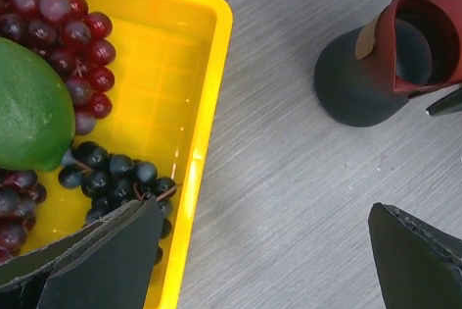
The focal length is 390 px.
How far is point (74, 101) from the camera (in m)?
0.28
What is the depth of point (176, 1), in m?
0.28
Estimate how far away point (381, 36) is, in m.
0.26
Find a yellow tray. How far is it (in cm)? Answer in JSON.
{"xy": [169, 38], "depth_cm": 33.5}
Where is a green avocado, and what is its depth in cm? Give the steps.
Pixel: (15, 107)
Edge pixels: (16, 43), (16, 169)
Apparent size = 169 - 43 = 126 px
Real size ≈ 7.8 cm
Distance from the camera = focal length × real size / apparent size = 390 × 7.8 / 126 = 24.1 cm
